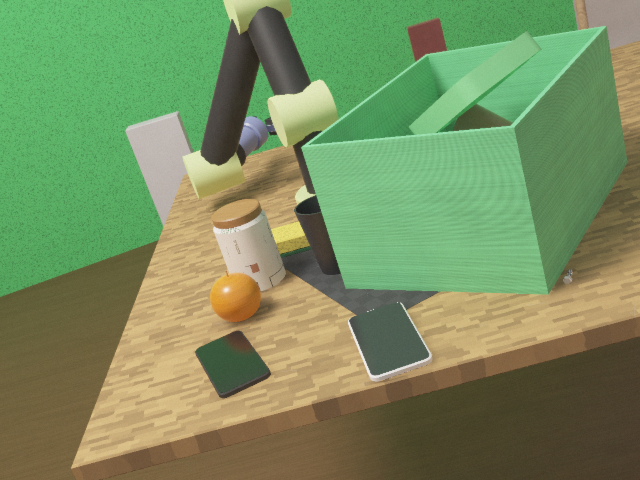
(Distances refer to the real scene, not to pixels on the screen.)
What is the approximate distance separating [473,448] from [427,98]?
96.1cm

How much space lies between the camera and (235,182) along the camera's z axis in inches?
64.32

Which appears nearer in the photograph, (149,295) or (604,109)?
(604,109)

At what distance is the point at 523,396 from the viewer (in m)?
2.085

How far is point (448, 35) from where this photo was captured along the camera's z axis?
3.953 metres

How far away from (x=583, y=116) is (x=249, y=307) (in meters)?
0.531

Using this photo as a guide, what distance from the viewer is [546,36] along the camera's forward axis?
1257 mm

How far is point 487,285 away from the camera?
1048mm

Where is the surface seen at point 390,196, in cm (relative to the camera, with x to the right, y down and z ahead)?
(9.1, -5.6, 106.0)

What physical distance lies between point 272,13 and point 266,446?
1232 mm

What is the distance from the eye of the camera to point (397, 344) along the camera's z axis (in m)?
0.988

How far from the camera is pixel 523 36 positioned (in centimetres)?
114.2

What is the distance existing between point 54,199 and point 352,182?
3.003 m

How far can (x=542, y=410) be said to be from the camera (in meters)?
2.015

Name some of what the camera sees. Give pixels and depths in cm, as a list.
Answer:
- phone (389, 342): 99.8 cm

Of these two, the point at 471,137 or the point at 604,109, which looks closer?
the point at 471,137

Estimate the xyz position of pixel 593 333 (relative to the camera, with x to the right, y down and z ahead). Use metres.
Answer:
(0.307, 0.105, 0.922)

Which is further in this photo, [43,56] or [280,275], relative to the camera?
[43,56]
